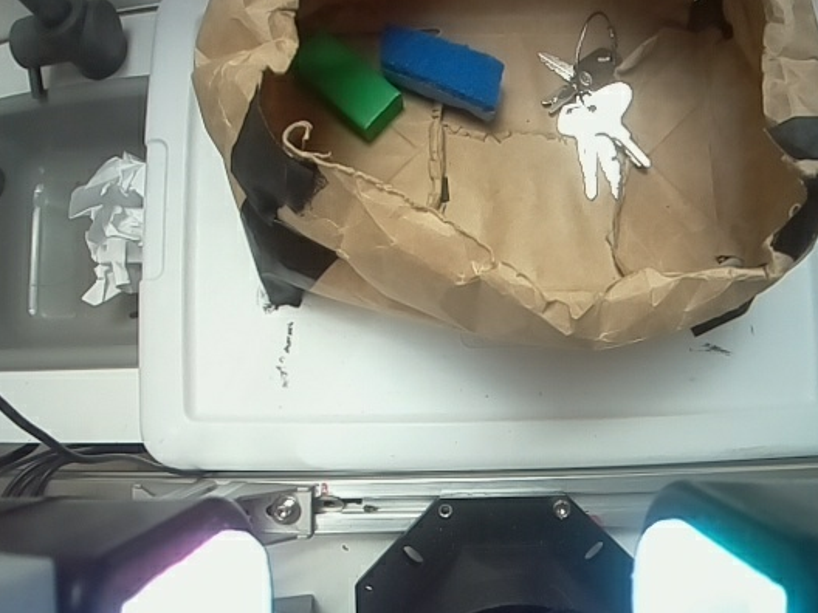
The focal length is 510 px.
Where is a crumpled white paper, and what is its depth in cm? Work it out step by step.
Pixel: (113, 219)
Opposite edges: (102, 303), (108, 160)
Size in the image = √((108 − 102)² + (303 − 160)²) = 143 px
Real size ≈ 8.8 cm
Depth = focal length × real size ÷ size in the image = 510 × 8.8 ÷ 143 = 31.4 cm
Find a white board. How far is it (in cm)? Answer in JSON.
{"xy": [476, 390], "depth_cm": 28.2}
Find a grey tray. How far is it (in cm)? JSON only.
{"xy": [27, 328], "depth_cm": 29.7}
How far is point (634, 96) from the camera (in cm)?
28.3
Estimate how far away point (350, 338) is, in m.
0.28
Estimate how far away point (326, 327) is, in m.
0.28
